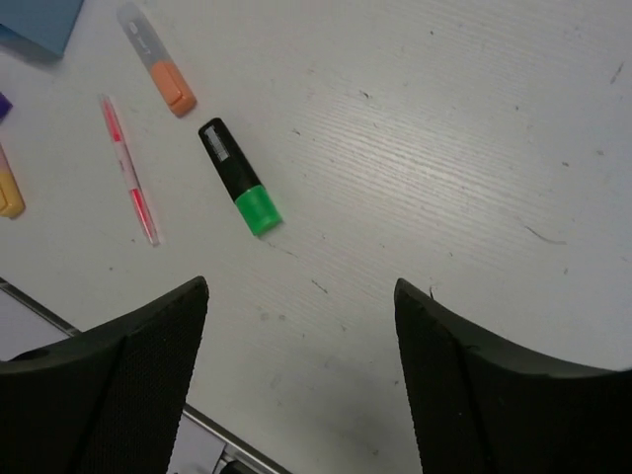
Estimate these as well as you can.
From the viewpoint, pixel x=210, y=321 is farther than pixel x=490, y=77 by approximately 49 mm.
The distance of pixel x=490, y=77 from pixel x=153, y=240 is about 302 mm.
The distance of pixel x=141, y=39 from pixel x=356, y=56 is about 194 mm.
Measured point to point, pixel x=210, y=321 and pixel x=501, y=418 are 292 mm apart.
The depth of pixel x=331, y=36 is 309 mm.
